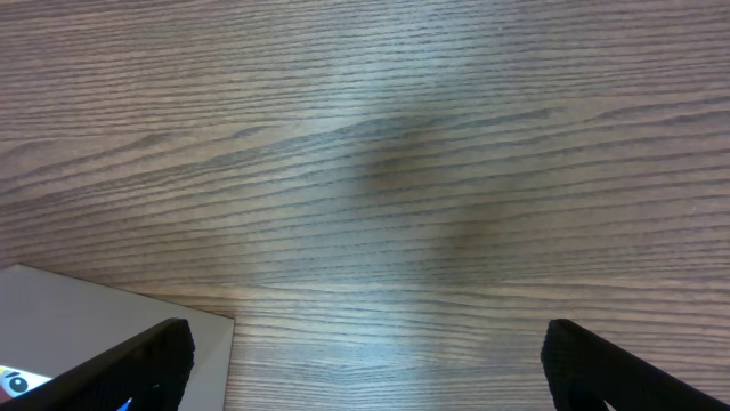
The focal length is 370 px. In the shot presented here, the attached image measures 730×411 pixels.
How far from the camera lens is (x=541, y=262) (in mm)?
258

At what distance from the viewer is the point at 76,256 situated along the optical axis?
29.8 centimetres

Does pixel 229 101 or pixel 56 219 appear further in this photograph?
pixel 56 219

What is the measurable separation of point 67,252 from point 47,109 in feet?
0.373

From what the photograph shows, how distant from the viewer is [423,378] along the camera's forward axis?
294 millimetres

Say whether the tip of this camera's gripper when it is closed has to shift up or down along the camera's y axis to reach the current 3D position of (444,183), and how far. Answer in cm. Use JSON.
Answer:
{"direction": "up", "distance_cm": 4.9}

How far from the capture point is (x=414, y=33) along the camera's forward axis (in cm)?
22.8

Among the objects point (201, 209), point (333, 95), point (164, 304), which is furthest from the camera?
point (164, 304)

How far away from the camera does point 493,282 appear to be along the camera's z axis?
266 millimetres

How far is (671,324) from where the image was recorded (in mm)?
260

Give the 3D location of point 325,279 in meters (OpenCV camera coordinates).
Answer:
(-0.027, 0.057, 0.279)

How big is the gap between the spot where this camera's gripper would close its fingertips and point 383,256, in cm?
17.5

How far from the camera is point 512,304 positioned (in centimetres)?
26.8

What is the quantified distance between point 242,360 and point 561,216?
0.271 metres

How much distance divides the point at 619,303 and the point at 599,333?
0.090ft

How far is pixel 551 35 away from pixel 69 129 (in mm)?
336

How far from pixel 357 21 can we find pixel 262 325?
0.235 meters

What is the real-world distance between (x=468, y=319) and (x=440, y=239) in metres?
0.067

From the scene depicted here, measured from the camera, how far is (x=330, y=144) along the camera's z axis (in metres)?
0.252

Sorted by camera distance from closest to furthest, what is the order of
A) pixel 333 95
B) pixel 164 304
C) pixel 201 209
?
pixel 333 95, pixel 201 209, pixel 164 304

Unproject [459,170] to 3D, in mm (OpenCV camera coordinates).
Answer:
(65, -22, 247)

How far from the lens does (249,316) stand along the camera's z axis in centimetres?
29.6

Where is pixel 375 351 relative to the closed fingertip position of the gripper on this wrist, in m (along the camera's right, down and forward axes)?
(0.011, 0.081, 0.197)

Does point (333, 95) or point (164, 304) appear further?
point (164, 304)

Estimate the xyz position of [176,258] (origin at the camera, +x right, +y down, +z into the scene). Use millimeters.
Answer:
(-145, 43, 289)

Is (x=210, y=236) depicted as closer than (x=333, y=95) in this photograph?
No

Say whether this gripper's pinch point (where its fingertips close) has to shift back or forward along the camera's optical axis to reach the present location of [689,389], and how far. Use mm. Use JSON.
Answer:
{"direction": "back", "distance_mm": 35}
